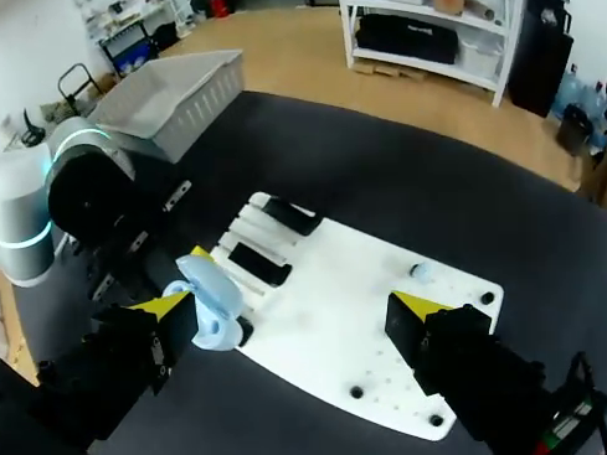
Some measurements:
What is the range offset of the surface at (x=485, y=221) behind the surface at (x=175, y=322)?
159 mm.
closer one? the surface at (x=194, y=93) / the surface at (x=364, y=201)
The surface at (x=364, y=201).
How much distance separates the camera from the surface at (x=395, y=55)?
1502 mm.
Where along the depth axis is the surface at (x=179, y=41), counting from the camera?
3035 mm.
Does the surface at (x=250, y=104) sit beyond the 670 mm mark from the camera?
No.
